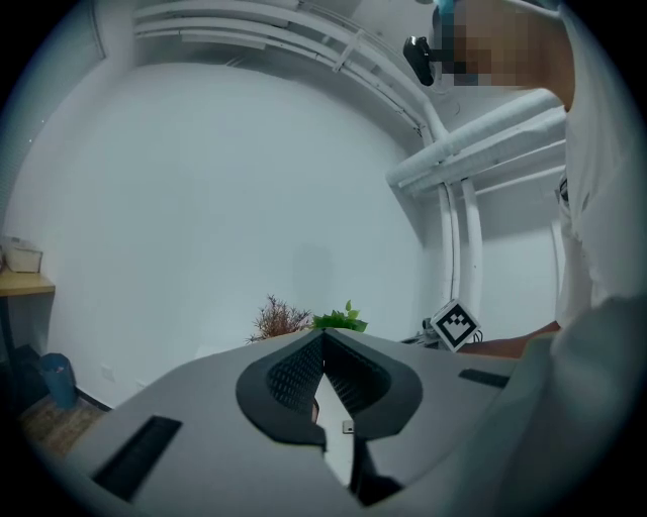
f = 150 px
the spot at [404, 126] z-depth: 51 in.
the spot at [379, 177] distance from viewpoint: 43 in.
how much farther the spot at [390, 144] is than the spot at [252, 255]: 23 in.
